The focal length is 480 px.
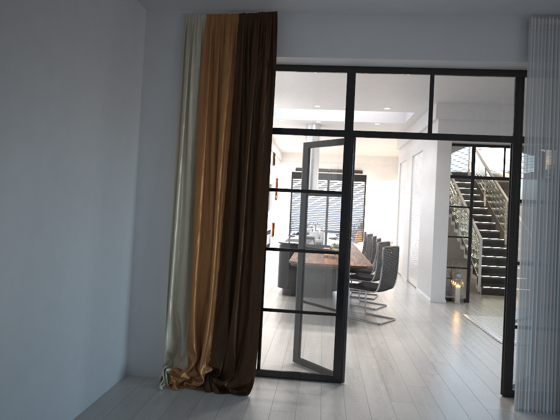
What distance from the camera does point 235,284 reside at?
12.5ft

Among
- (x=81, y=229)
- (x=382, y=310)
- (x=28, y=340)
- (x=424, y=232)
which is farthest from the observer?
(x=424, y=232)

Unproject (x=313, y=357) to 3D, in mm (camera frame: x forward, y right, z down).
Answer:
(4134, 282, 1365)

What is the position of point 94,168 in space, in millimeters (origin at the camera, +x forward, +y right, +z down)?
(3325, -1273, -200)

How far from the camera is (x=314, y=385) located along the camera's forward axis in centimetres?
402

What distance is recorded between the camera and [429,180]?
8.65 metres

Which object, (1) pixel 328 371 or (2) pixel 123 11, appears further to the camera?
(1) pixel 328 371

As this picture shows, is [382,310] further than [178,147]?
Yes

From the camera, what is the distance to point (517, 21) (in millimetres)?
3839

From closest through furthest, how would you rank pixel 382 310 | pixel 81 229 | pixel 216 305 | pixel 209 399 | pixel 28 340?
pixel 28 340 < pixel 81 229 < pixel 209 399 < pixel 216 305 < pixel 382 310

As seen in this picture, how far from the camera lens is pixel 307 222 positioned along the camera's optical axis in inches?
164

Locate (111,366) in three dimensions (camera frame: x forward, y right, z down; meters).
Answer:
(3.75, -1.31, 1.31)

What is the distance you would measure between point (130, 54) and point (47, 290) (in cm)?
196

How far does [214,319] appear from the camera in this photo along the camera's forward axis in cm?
390

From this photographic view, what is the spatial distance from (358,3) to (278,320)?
267 cm

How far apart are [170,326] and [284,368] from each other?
3.41 ft

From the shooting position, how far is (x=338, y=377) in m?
4.10

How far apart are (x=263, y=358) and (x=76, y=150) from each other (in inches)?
91.3

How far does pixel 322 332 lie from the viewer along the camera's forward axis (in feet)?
13.6

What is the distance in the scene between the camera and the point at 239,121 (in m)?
3.92

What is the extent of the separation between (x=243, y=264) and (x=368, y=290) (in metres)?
3.03

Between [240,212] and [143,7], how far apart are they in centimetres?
190

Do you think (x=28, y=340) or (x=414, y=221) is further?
(x=414, y=221)
